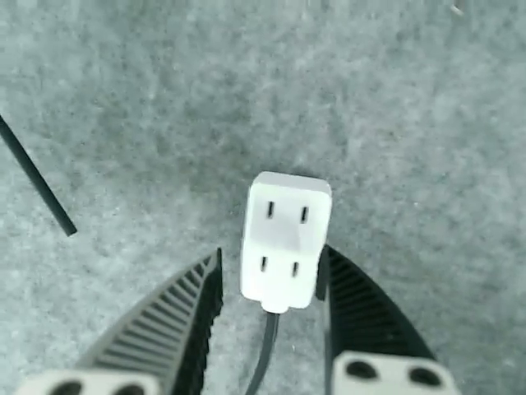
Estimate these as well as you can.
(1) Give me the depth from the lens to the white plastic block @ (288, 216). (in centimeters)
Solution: Approximately 13.3 centimetres.
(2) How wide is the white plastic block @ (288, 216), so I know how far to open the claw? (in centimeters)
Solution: Approximately 2.9 centimetres.
